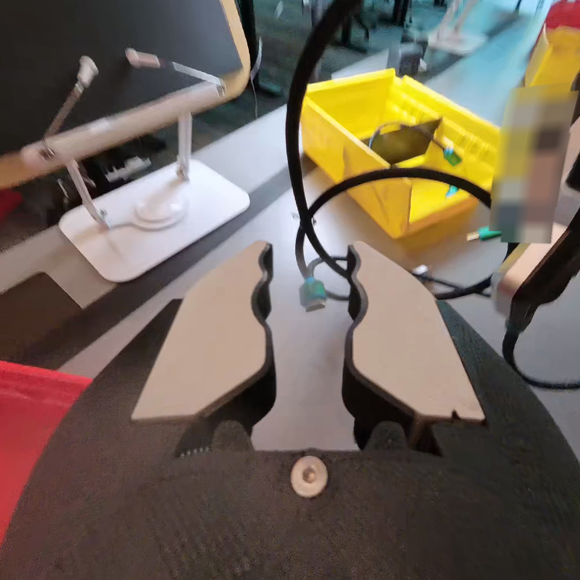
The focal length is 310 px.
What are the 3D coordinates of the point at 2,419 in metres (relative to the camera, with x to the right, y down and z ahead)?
(-0.256, 0.113, 0.306)

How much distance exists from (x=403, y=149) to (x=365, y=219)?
0.523ft

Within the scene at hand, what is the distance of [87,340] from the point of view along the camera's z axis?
1.145ft

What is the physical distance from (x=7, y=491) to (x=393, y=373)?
0.349 m

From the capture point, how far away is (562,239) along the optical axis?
0.409 feet

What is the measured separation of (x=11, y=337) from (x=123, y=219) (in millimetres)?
184

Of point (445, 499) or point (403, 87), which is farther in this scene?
point (403, 87)

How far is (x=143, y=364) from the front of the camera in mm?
77

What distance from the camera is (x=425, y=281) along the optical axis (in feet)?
1.269

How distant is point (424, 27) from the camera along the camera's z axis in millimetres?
3183

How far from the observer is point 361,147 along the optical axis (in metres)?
0.386

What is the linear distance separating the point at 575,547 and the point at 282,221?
432 millimetres

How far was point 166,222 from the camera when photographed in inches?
17.20

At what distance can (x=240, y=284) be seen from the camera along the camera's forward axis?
0.101 m

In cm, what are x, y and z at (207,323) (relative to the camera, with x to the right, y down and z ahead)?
(-2.2, 0.8, 8.7)

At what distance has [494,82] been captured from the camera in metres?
0.726

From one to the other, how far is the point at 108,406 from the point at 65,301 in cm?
37.8

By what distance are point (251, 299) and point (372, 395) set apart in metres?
0.044

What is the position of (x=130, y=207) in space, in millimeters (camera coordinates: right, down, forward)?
(-230, -124, 457)
